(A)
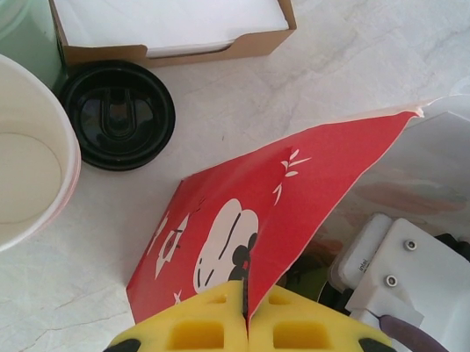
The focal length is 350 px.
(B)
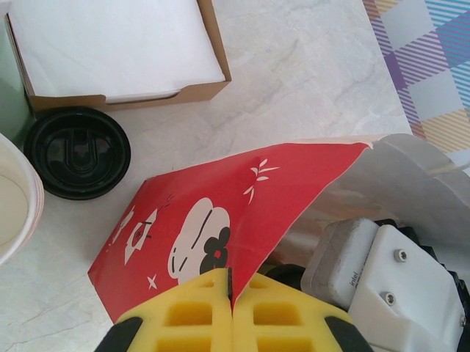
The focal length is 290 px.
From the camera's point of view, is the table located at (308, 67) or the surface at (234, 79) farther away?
The table located at (308, 67).
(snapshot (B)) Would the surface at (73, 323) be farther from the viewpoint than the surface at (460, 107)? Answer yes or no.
No.
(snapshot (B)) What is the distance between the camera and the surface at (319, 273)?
12.5 cm.
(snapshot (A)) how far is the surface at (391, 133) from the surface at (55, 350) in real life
30.3 cm.
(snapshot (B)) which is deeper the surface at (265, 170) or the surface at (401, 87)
The surface at (401, 87).
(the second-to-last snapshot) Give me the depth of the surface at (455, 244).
18.6 cm.
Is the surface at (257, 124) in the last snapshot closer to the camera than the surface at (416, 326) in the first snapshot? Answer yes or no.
No.
